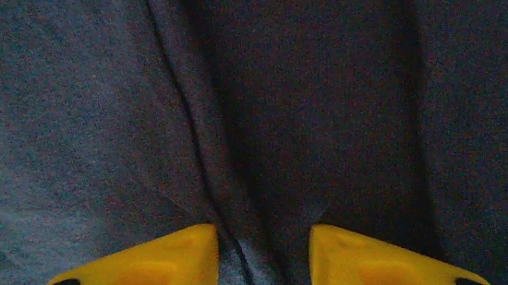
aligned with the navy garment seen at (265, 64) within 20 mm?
No.
